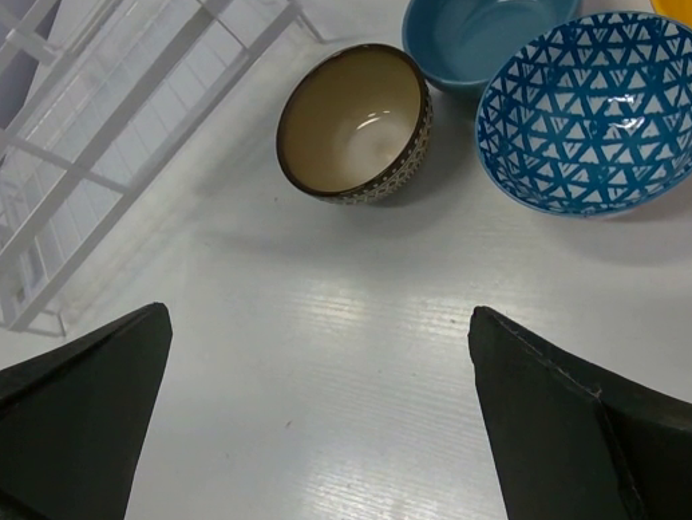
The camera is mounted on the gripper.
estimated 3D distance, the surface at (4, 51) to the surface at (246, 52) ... 0.322 metres
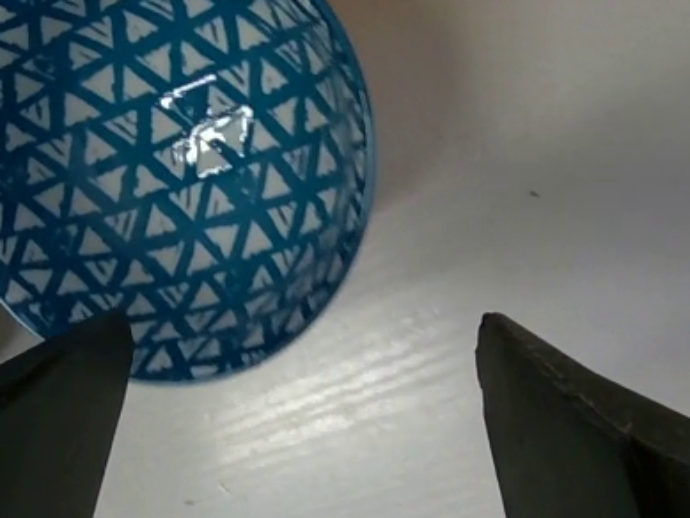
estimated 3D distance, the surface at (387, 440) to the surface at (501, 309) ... 0.059 metres
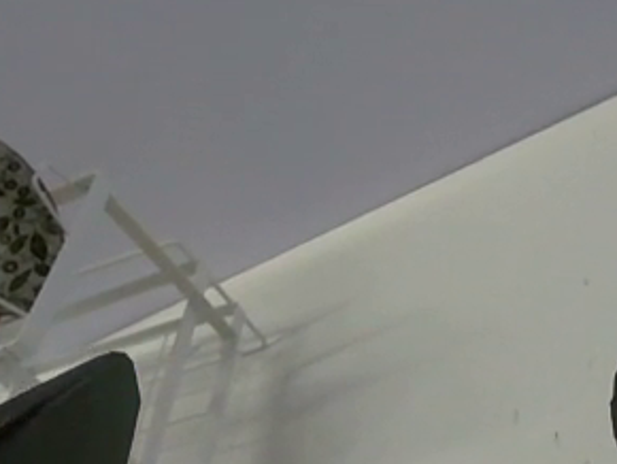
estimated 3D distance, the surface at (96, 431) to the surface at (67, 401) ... 0.013 metres
